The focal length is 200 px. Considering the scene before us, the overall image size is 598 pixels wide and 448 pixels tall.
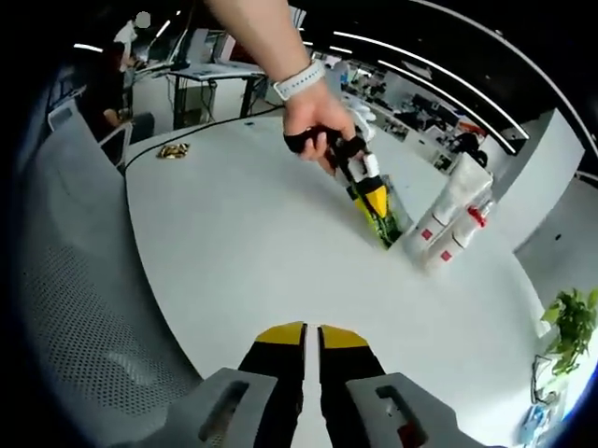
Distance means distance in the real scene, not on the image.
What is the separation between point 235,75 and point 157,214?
20.87 inches

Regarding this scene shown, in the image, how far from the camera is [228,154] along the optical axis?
32.4 cm

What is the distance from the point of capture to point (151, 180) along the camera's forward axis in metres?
0.227

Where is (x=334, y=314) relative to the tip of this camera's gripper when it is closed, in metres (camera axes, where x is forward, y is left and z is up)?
(0.067, -0.013, -0.029)

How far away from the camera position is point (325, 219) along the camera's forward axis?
28.6cm

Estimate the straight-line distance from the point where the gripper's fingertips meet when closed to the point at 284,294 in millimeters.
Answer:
76

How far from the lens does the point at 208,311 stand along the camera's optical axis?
0.507ft

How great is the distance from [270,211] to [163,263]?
15.3cm

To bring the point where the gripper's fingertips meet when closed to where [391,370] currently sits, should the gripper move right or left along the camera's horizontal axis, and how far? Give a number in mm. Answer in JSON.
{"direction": "right", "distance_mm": 77}

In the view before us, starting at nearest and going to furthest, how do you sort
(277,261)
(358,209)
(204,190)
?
(277,261) < (204,190) < (358,209)

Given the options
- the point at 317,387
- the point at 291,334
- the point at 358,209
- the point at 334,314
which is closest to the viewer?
the point at 291,334

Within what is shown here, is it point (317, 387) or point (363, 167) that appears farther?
point (363, 167)

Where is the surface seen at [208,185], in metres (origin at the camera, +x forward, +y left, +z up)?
(0.258, 0.151, 0.072)

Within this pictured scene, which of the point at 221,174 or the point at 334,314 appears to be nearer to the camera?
the point at 334,314

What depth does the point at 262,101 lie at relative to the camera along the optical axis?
3.036m

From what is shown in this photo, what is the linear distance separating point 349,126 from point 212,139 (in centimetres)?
29.0

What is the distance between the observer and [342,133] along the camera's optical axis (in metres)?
0.243

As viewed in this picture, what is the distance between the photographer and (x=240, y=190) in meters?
0.271

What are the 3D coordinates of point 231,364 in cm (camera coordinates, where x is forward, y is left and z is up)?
(13.1, 6.8, -11.1)

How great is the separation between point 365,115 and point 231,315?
0.323 m

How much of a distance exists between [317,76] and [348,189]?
0.552 feet

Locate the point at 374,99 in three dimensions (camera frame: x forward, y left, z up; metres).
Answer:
(2.327, -0.937, 1.993)

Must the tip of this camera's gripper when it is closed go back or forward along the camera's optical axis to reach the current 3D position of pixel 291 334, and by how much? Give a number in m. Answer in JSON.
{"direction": "back", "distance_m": 0.041}

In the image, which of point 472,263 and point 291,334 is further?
point 472,263

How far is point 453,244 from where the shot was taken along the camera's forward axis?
0.230m

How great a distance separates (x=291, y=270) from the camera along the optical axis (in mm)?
214

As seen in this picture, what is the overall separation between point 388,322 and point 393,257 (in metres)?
0.109
